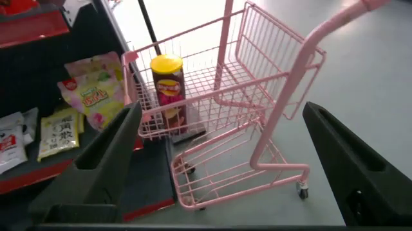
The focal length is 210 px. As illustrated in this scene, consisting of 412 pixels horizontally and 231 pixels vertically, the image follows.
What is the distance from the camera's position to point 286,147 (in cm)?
120.3

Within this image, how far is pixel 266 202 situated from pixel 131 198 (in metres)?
0.64

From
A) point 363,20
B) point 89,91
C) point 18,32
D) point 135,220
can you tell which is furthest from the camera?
point 363,20

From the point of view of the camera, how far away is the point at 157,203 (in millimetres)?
956

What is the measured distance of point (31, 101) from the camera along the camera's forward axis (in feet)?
2.69

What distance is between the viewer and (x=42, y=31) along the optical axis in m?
0.41

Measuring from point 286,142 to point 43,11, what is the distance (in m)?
1.19

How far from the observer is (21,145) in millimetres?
713

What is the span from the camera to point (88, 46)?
74.3 cm

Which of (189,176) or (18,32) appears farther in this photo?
(189,176)

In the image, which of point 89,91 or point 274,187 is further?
point 274,187

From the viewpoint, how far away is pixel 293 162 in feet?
3.73

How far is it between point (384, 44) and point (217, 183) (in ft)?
6.04

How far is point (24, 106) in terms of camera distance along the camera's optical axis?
82.6cm

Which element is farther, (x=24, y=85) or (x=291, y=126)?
(x=291, y=126)

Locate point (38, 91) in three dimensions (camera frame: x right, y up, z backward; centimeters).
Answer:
(-63.2, 9.4, -80.0)

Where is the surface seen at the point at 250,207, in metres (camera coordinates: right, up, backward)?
(0.215, -0.440, -1.013)

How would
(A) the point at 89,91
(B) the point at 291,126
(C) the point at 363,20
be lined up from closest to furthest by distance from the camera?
(A) the point at 89,91
(B) the point at 291,126
(C) the point at 363,20

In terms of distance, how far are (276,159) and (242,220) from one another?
0.37 m

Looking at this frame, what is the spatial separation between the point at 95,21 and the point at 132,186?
0.73 metres

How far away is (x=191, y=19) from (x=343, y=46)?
1537mm

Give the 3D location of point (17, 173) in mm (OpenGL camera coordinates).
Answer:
(-596, -184, -673)

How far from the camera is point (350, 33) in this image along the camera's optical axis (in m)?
1.90
